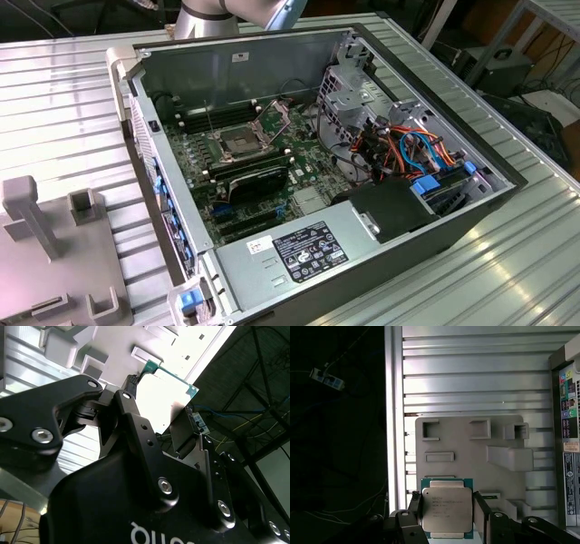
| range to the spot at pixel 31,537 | 44.4 inches |
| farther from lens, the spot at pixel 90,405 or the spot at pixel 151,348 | the spot at pixel 151,348 |
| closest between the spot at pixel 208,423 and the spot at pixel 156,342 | the spot at pixel 156,342 |
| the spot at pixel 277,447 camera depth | 43.7 inches |
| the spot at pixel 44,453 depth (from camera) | 2.4 inches |
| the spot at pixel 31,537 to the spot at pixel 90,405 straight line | 55.2 inches |
